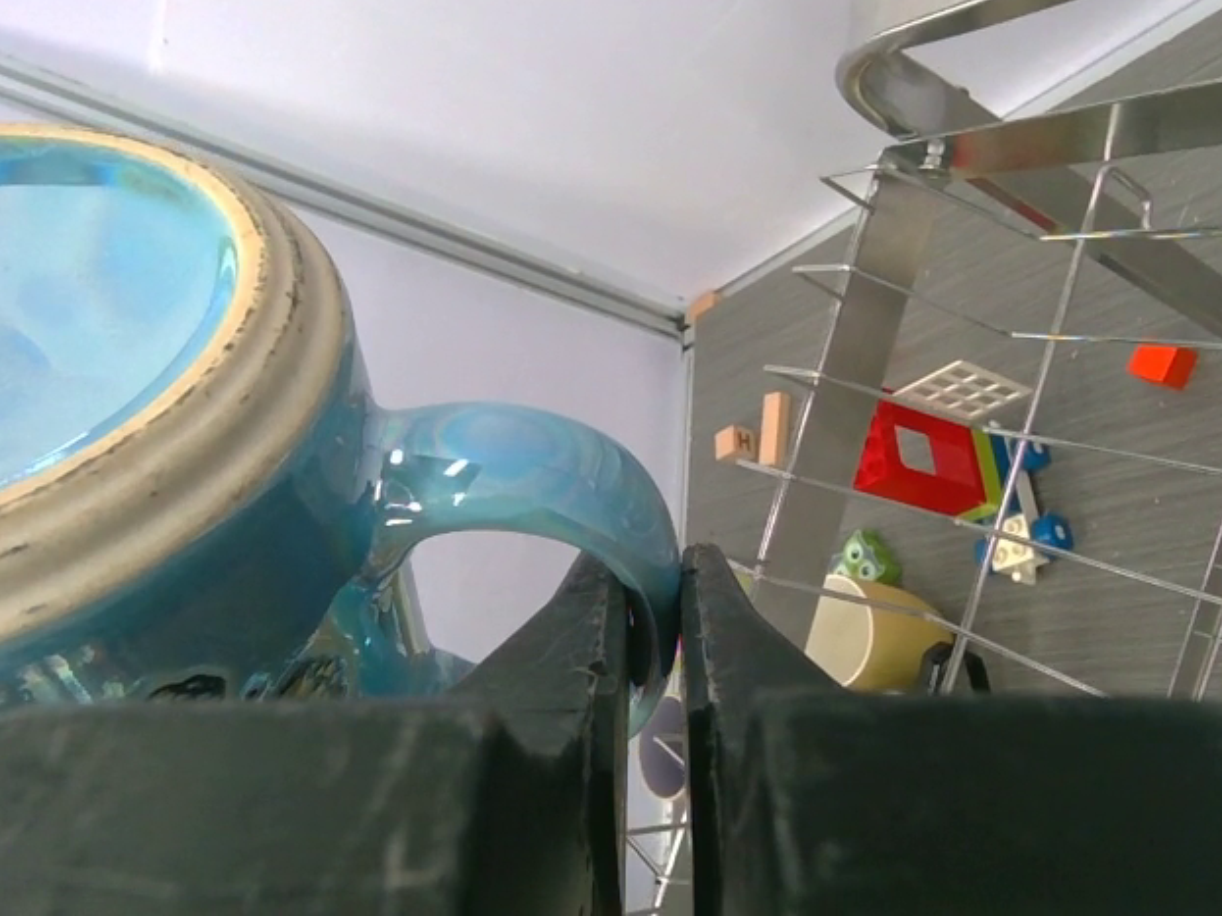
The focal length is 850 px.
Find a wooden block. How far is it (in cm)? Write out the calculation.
Pixel: (775, 405)
Endpoints: (772, 466), (777, 393)
Span in the image = √((777 - 772)² + (466 - 393)²) = 73 px
Actual span ≈ 7.3 cm
Distance from the camera = focal length × actual span / span in the image = 850 × 7.3 / 73 = 85.0 cm
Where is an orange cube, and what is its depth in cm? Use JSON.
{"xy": [1162, 365], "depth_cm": 52.4}
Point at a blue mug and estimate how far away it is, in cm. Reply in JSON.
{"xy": [152, 499], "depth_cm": 7.6}
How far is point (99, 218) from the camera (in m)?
0.099
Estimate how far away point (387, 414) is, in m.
0.103
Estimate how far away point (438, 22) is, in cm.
66.7
